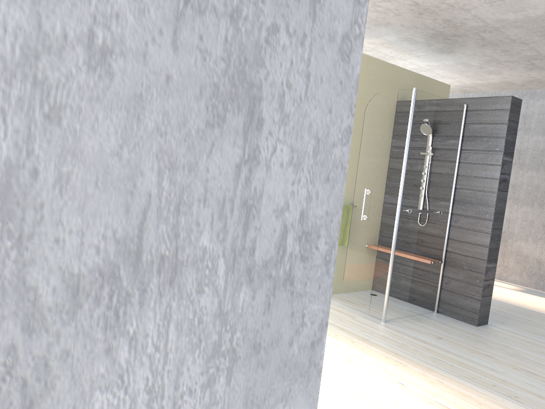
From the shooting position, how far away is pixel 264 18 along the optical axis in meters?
0.24

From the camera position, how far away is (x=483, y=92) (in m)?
7.23

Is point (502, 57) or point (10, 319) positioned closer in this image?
point (10, 319)

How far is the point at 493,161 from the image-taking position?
4.36 metres

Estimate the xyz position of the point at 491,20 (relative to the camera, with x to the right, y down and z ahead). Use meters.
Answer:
(1.94, -1.63, 4.17)

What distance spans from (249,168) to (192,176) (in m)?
0.03

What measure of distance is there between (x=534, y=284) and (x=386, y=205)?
365cm

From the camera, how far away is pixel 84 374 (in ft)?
0.67

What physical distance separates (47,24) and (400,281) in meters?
4.36

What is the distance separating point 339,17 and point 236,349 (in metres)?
0.19

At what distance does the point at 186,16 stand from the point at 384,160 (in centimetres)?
421

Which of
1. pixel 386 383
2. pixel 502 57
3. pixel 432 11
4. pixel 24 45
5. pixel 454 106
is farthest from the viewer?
pixel 502 57

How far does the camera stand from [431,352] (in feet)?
11.8

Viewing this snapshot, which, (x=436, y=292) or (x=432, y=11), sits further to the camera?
(x=436, y=292)

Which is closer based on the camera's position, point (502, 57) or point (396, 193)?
point (396, 193)

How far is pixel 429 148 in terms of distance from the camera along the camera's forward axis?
14.1 ft

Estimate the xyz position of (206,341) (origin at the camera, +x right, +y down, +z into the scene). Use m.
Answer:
(-0.03, 0.07, 0.24)

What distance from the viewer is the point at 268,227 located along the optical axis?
257mm

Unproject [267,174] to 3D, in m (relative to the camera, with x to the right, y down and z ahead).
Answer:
(0.00, -0.02, 0.25)

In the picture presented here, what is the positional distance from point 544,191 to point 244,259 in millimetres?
7289

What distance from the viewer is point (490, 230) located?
4.35 m

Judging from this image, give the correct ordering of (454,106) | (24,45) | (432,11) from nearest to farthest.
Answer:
1. (24,45)
2. (432,11)
3. (454,106)

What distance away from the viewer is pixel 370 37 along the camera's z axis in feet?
16.7
